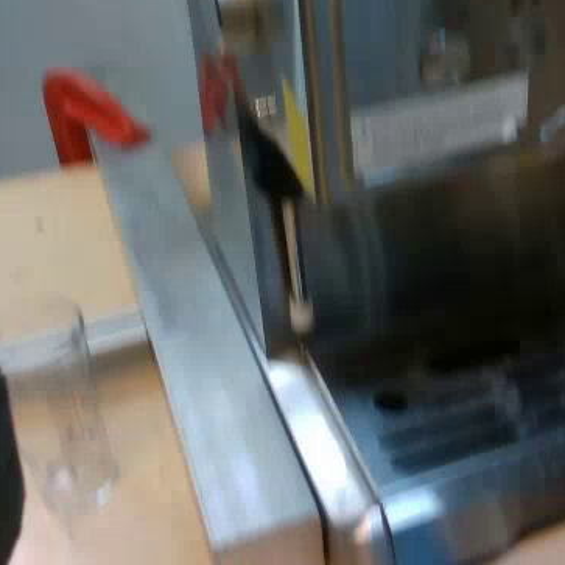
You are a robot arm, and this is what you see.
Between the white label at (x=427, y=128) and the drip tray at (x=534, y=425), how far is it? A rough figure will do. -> about 8 inches
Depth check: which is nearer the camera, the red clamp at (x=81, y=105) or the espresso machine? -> the espresso machine
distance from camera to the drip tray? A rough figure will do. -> about 18 inches
